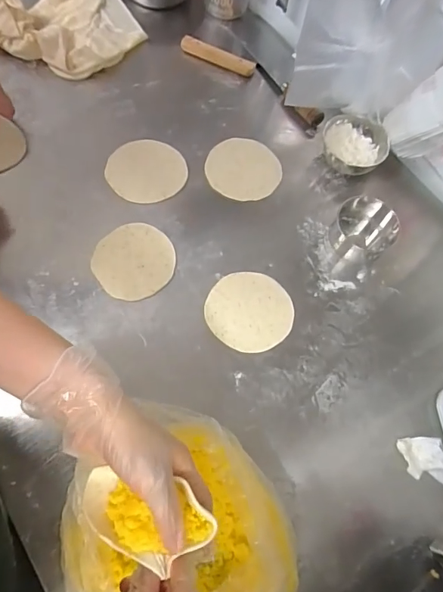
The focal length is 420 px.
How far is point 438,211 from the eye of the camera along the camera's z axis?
72.6 cm

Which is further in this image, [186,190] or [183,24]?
[183,24]

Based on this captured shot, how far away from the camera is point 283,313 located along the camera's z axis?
619mm

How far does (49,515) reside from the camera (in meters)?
0.50

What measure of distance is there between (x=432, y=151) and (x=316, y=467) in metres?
0.52

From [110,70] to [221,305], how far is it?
0.50 m

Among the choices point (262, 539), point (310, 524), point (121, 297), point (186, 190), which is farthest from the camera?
point (186, 190)

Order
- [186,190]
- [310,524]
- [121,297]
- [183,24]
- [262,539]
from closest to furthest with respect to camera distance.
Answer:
[262,539]
[310,524]
[121,297]
[186,190]
[183,24]

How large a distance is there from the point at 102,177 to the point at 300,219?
33.0cm

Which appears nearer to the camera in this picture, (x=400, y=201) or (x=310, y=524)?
(x=310, y=524)

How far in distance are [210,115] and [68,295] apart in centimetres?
41.2

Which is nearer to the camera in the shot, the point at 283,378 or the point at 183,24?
the point at 283,378

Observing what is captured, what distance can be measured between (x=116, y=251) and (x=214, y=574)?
17.47 inches

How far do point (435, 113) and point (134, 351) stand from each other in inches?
21.87

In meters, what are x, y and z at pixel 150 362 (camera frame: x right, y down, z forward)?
(-0.100, 0.094, 0.589)

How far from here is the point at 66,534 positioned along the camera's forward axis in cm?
43.0

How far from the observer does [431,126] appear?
0.63 m

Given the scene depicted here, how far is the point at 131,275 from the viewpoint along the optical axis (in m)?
0.62

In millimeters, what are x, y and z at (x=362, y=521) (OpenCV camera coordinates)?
(177, 284, 527)

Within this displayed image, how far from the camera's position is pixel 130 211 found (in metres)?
0.66

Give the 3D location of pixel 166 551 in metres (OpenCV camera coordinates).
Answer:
(-0.041, 0.189, 0.310)

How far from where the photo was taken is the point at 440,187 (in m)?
0.71

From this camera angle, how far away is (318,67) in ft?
2.20
